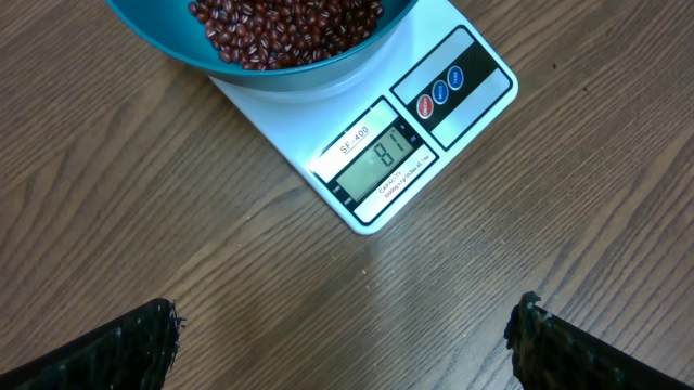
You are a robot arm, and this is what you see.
[request] Looking at this photo, what's the depth of the surface at 68,325 in centimetres?
[reply] 23.4 cm
[request] Camera distance of the surface at 502,171 in centimetres?
[reply] 24.7 cm
[request] Q: distance between the surface at 136,169 and the surface at 125,249 in centimetres?
[reply] 5.6 cm
[request] For this image, determine the depth of the surface at 140,51. Give it in centimetres.
[reply] 25.2 cm
[request] How far is the surface at 136,169 from where the picture was taken in centimetres?
[reply] 24.4 cm
[request] camera to the surface at 125,249 distance pls
Give it in centimetres.
[reply] 23.9 cm
[request] What's the distance from my viewpoint to the surface at 562,50 in centimetres?
[reply] 25.5 cm
